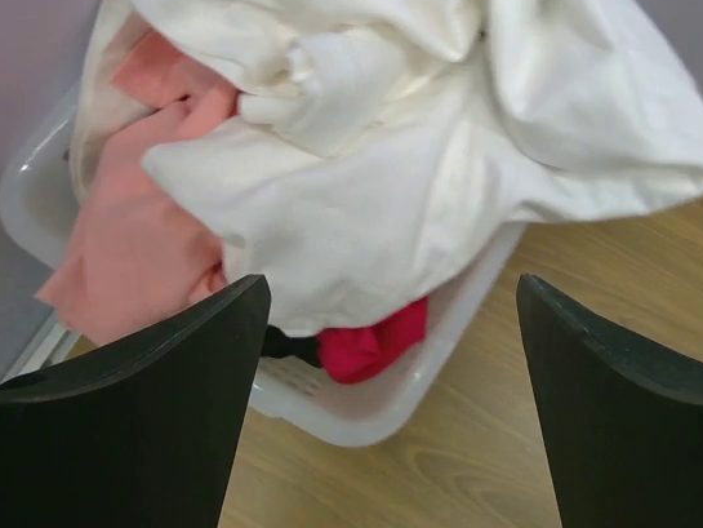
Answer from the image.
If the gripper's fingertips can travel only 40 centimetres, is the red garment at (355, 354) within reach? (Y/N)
Y.
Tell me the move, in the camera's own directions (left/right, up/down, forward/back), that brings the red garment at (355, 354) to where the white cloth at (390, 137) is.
2.4 centimetres to the right, 12.1 centimetres up, 6.5 centimetres back.
